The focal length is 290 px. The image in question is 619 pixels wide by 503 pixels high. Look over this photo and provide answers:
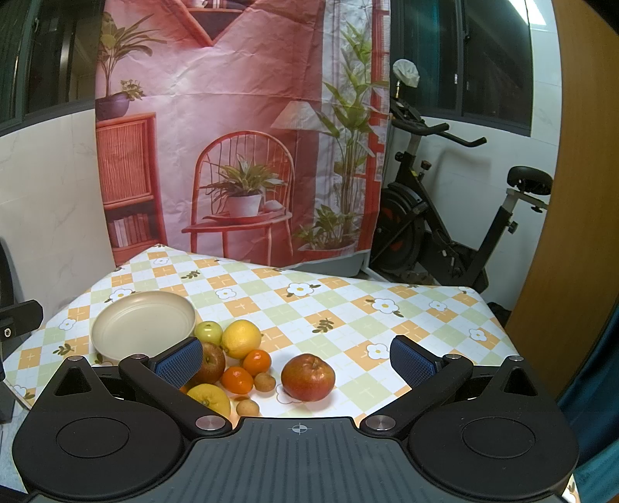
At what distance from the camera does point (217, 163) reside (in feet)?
3.14

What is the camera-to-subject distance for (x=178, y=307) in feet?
1.65

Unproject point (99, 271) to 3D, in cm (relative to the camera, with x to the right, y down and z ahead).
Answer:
(-92.5, 0.6, 113.2)

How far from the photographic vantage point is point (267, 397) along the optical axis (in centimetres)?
35.9

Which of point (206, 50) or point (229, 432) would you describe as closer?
point (229, 432)

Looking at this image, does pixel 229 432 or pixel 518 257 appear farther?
pixel 518 257

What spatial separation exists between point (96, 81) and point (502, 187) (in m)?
1.75

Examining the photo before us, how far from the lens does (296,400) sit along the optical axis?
0.36m

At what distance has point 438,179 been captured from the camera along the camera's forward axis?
145.9cm

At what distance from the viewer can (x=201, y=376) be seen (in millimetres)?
339

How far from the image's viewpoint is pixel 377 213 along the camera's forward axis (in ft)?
4.75

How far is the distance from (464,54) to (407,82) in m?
0.44

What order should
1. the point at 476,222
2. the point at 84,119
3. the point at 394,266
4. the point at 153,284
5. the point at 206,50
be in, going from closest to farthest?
the point at 153,284 → the point at 206,50 → the point at 84,119 → the point at 476,222 → the point at 394,266

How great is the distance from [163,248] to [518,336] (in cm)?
111.0

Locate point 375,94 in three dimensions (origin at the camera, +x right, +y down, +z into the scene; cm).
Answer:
(37.4, -82.7, 113.6)

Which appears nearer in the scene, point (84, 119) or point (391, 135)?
point (84, 119)

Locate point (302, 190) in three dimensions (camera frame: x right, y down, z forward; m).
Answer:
(0.026, -0.340, 1.192)

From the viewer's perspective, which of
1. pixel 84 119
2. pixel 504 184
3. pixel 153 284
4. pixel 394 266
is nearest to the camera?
pixel 153 284

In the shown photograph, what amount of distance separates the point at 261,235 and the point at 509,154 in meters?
1.26

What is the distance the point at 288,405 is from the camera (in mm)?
349

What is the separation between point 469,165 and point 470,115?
335 mm

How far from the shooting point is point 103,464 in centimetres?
3.6

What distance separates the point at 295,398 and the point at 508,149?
4.743 feet
